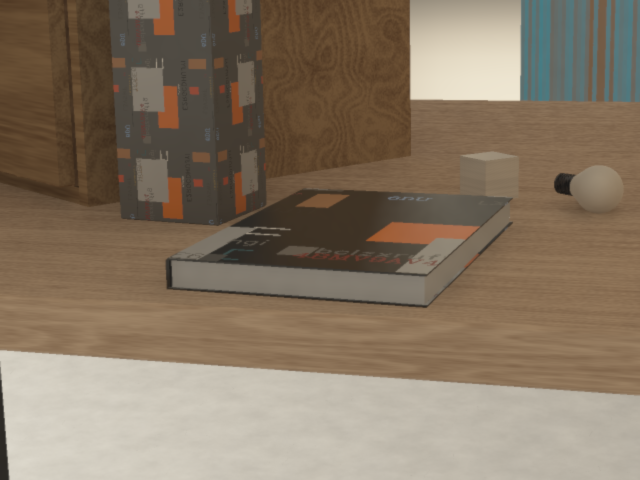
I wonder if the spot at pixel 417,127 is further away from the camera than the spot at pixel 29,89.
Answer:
yes
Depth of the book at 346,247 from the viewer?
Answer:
693 millimetres
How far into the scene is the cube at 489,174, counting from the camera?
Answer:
884 millimetres
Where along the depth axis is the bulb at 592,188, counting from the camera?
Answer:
828 millimetres
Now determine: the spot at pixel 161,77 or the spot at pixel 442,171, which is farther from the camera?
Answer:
the spot at pixel 442,171
